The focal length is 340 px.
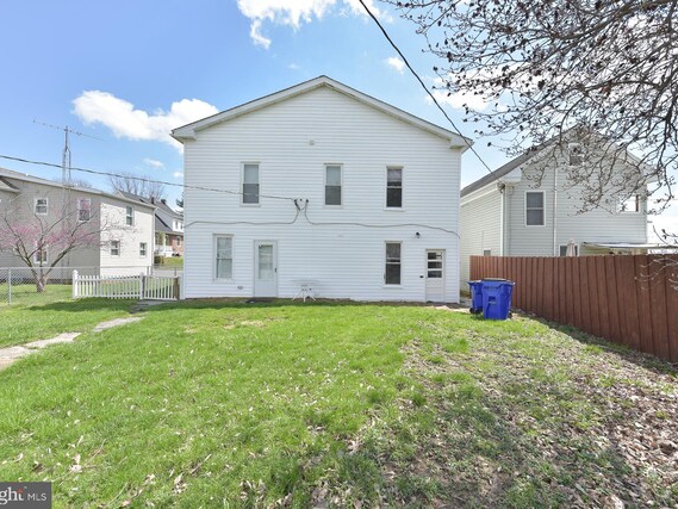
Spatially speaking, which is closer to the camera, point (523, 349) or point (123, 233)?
point (523, 349)

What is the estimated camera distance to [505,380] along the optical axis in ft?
14.2

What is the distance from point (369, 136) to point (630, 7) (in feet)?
30.2

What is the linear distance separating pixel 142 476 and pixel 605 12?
237 inches

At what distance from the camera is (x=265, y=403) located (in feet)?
12.3

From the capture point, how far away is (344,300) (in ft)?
38.8

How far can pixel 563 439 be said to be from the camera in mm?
3045

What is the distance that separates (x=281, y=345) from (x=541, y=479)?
4.19 meters

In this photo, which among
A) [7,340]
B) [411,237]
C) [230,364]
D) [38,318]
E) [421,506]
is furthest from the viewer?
[411,237]

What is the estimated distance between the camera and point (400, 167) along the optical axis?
12.1 meters

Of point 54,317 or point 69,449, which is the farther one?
point 54,317

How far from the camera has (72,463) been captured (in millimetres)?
2864

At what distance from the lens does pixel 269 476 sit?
261cm

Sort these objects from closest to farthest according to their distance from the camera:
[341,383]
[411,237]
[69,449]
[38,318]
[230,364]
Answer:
[69,449]
[341,383]
[230,364]
[38,318]
[411,237]

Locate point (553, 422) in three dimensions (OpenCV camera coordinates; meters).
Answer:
(2.14, 1.67, 3.32)

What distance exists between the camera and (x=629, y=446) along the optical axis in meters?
2.94

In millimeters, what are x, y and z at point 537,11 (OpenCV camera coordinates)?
(2086, -2541, 3495)

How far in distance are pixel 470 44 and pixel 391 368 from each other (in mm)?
4133

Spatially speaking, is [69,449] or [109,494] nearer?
[109,494]

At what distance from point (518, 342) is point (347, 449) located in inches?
180

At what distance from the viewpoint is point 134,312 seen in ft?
32.3

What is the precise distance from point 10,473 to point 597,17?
666 centimetres

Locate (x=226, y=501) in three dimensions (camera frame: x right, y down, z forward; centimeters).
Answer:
(-77, 172, 240)
